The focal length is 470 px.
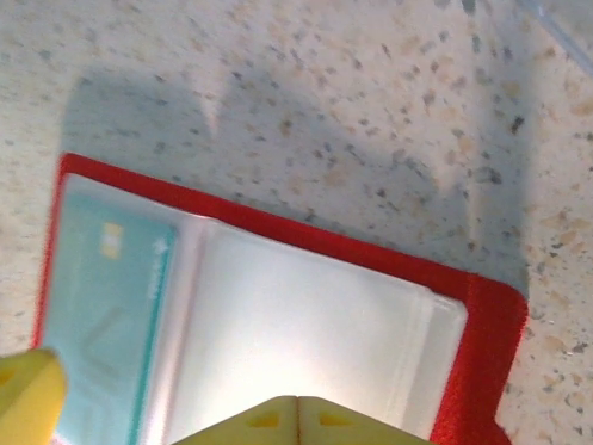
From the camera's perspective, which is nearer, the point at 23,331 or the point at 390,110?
the point at 390,110

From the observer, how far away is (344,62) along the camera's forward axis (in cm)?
12.0

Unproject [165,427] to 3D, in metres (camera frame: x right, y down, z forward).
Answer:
(-0.040, 0.062, 0.138)

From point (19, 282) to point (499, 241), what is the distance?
18.3 cm

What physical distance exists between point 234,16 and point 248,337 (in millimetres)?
91

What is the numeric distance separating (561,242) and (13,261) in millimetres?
198

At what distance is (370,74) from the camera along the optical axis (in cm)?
11.7

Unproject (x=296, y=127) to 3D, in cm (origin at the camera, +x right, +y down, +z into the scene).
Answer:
(0.0, -2.5, 12.7)

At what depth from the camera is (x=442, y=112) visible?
0.108 m

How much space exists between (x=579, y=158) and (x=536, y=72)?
0.066ft

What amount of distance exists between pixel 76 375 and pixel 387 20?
146 millimetres

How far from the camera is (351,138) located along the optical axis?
11.9 centimetres

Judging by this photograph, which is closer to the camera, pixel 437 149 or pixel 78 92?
pixel 437 149

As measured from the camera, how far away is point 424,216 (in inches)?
4.32

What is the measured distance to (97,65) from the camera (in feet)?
0.548

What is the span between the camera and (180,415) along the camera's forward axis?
13.5 cm

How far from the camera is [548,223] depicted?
3.81 inches

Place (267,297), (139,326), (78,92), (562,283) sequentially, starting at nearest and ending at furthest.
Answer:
(562,283) → (267,297) → (139,326) → (78,92)

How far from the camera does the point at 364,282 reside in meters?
0.109

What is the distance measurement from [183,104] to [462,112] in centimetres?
8.4

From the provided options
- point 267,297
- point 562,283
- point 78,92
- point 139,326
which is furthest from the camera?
point 78,92

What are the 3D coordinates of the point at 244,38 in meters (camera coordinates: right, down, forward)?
(-0.015, -0.052, 0.136)

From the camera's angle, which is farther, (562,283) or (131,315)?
(131,315)
